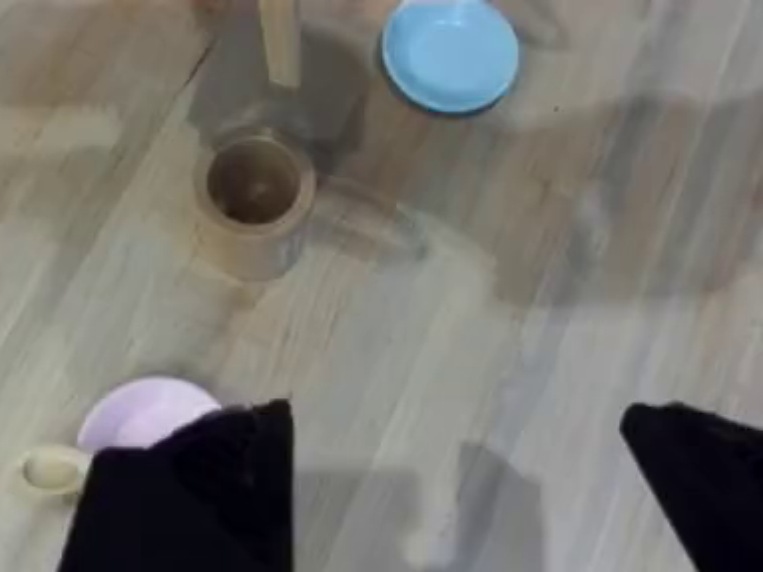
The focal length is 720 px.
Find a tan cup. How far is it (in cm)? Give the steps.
Position in the image: (254, 172)
Edge pixels: (255, 132), (255, 280)
Size in pixels = 280 - 132 = 148 px
Real size ~ 7.4 cm
Depth = focal length * real size / size in pixels = 720 * 7.4 / 148 = 36.0 cm
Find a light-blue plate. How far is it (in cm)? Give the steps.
Position in the image: (449, 40)
Edge pixels: (383, 56), (518, 56)
Size in pixels = 518 - 383 = 135 px
Real size ~ 7.8 cm
Depth = focal length * real size / size in pixels = 720 * 7.8 / 135 = 41.6 cm
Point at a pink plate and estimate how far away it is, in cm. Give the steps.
Position in the image: (152, 405)
Edge pixels: (78, 444), (195, 385)
Size in pixels = sqrt((195 - 78)**2 + (444 - 385)**2) = 131 px
Real size ~ 6.3 cm
Depth = focal length * real size / size in pixels = 720 * 6.3 / 131 = 34.6 cm
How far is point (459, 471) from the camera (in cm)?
37.3
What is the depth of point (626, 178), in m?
0.42
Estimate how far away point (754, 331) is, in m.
0.40
